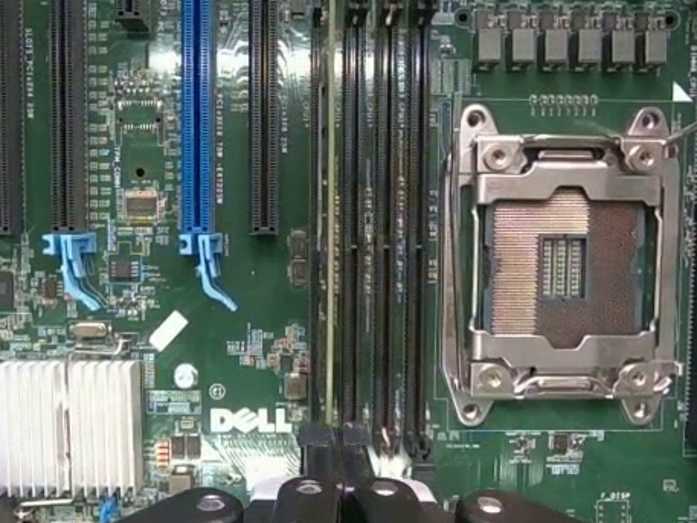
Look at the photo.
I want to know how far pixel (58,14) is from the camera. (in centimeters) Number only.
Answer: 17.6
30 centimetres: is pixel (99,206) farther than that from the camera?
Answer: No.
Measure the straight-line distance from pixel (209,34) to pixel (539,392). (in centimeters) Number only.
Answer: 15.4
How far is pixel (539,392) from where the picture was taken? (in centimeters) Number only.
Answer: 19.8
